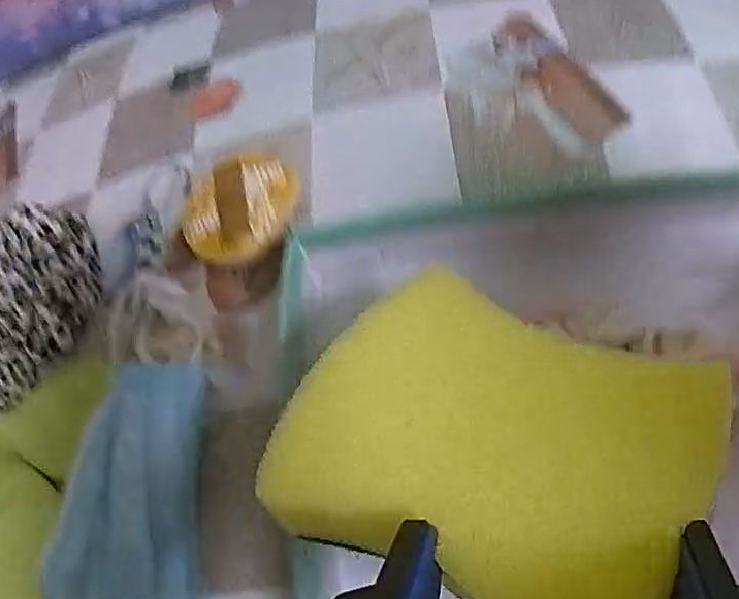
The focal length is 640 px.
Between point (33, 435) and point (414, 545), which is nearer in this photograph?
point (414, 545)

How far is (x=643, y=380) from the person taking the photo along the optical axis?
0.125 meters

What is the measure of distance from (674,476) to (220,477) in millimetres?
165

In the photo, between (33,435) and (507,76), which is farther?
(507,76)

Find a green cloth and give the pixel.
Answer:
[14,573]

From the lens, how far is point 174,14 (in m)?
0.381

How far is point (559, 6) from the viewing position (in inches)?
11.94

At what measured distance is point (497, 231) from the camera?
22.8cm

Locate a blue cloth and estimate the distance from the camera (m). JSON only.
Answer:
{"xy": [134, 491], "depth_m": 0.198}

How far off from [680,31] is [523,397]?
9.98 inches

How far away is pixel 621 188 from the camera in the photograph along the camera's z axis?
8.30 inches

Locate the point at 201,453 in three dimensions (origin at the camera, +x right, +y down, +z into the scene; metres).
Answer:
(-0.065, 0.055, 0.230)

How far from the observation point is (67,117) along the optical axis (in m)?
0.355

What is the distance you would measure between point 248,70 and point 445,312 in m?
0.229

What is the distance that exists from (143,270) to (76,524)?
0.397ft

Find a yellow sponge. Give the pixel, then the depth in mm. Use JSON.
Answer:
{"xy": [499, 460], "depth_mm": 123}

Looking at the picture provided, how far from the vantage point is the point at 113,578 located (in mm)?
185

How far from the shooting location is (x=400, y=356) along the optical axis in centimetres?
15.2

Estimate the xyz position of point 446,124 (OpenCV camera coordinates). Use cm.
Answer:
(3.1, -7.8, 27.5)
